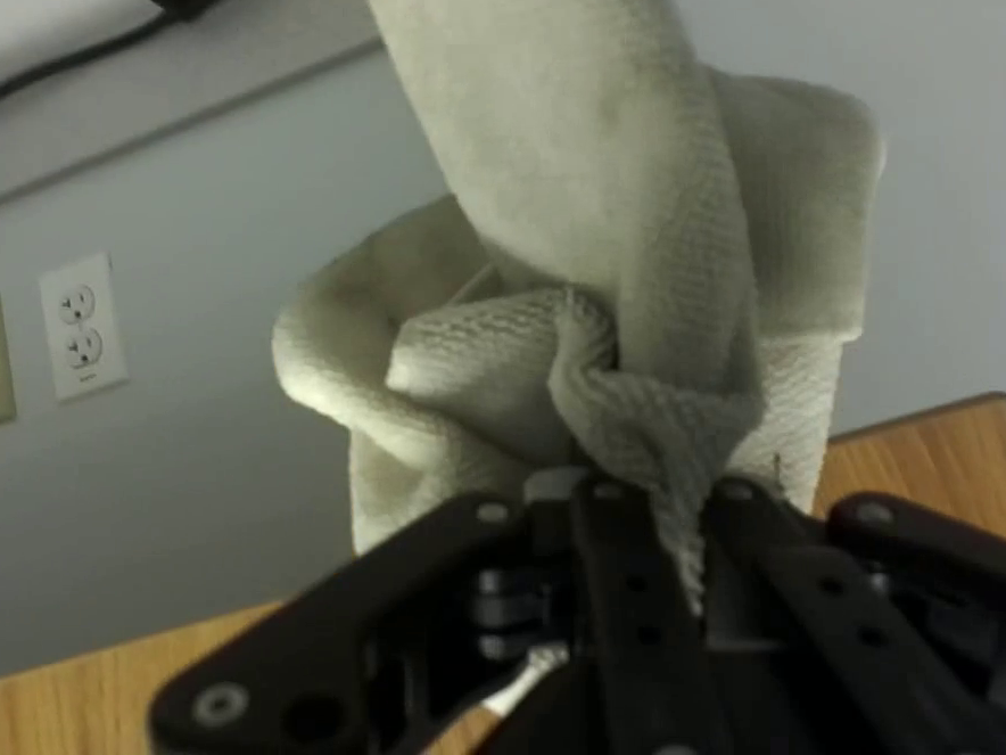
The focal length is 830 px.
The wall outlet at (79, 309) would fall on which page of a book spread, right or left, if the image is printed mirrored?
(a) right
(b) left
a

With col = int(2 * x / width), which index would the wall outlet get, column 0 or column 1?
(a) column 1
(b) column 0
b

